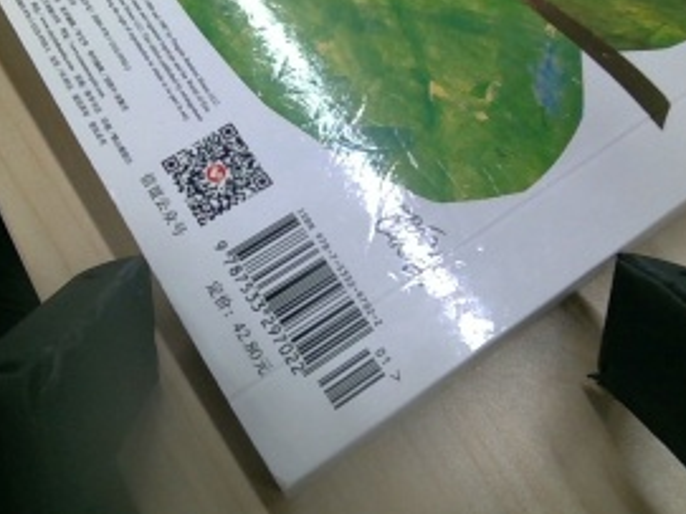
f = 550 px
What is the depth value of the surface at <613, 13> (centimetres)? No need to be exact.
Depth: 12 cm.
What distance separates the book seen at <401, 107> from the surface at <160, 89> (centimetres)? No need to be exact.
About 5 cm, straight-line.
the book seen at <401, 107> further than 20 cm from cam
no
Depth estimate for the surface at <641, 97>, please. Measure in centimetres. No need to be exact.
The camera is 11 cm from the surface at <641, 97>.
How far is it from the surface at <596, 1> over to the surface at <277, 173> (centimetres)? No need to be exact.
~8 cm
